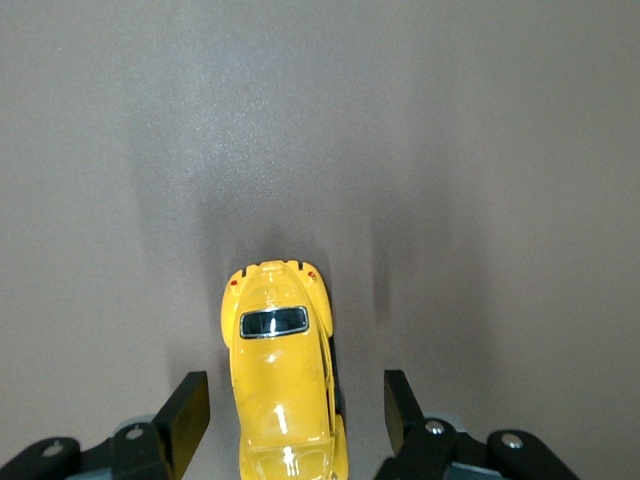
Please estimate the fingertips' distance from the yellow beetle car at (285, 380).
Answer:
About 1.4cm.
